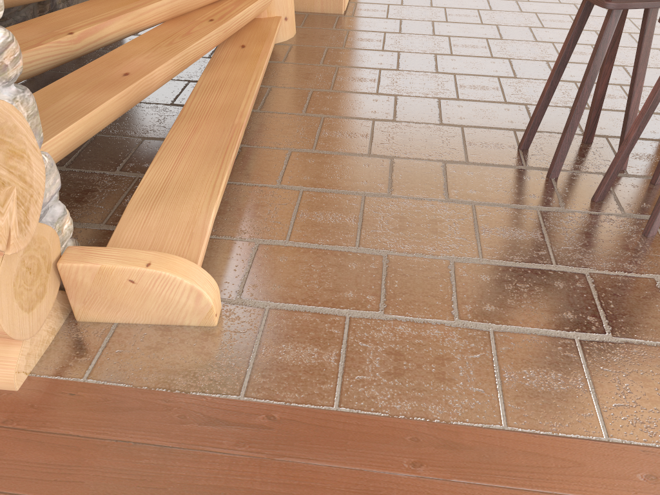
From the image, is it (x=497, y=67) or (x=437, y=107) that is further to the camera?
(x=497, y=67)

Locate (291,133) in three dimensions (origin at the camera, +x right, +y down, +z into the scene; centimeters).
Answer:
(-22, -64, 323)

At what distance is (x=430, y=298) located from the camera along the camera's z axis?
219 centimetres

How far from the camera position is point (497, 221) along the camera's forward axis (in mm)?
2599

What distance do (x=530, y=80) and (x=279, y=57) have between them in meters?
1.78

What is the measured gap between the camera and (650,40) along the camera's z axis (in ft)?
8.53

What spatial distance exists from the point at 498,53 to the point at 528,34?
0.58 m

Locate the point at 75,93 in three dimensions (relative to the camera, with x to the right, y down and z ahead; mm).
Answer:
(-1108, -671, 2485)

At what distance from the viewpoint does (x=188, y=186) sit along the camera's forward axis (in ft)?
7.89

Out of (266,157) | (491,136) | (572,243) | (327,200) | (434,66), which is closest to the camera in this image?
(572,243)

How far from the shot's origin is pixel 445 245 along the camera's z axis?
2.45 m

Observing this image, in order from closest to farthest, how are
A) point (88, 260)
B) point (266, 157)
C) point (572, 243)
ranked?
point (88, 260) < point (572, 243) < point (266, 157)

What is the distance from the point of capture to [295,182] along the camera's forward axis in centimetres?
282

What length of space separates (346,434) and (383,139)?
1.91m

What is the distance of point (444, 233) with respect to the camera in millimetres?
2513

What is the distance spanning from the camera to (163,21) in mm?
3417

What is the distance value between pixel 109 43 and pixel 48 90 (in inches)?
28.6

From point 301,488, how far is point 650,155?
2.67m

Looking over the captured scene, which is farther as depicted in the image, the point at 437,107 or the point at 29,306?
the point at 437,107

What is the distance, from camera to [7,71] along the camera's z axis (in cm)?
164

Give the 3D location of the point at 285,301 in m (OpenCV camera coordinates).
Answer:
(-0.17, 0.21, 2.15)

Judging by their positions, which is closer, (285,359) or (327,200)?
(285,359)

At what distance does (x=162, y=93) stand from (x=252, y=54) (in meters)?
0.62
